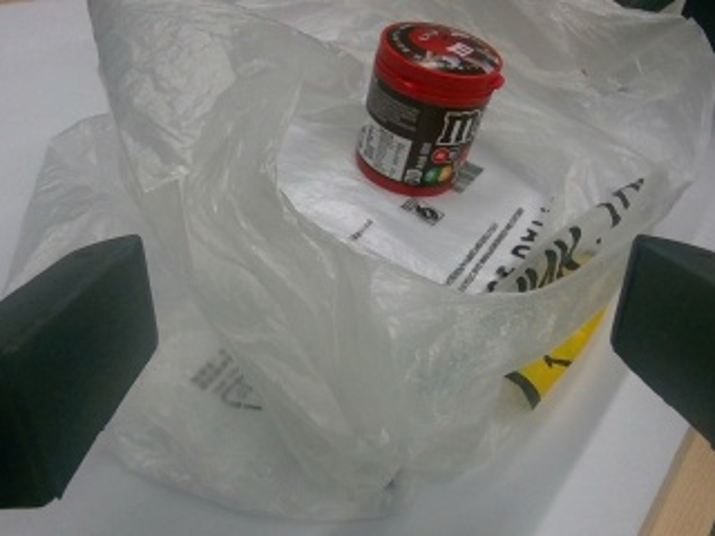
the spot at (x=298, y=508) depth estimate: 6.3 in
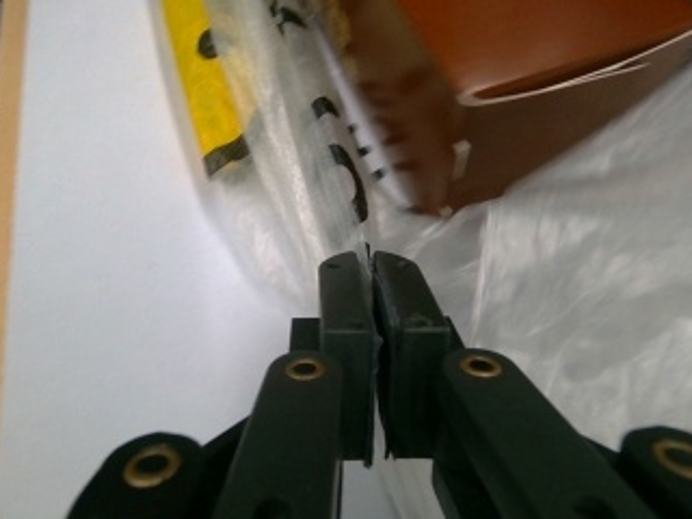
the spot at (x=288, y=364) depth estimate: 2.7 in
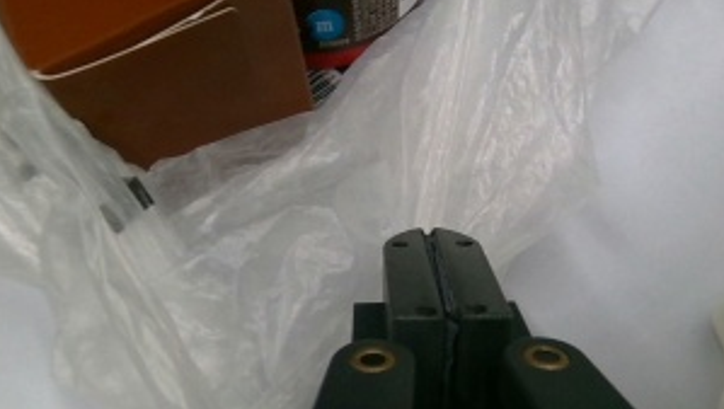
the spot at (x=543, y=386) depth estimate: 2.4 in
